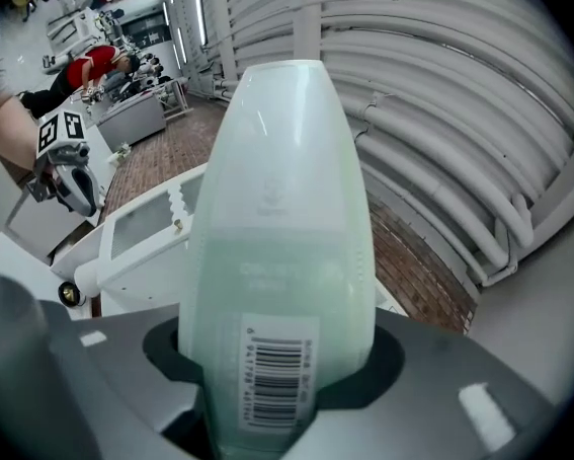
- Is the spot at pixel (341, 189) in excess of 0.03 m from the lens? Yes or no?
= yes
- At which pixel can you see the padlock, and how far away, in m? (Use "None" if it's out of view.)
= None
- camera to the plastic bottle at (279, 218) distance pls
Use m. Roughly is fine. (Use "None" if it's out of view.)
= 0.07
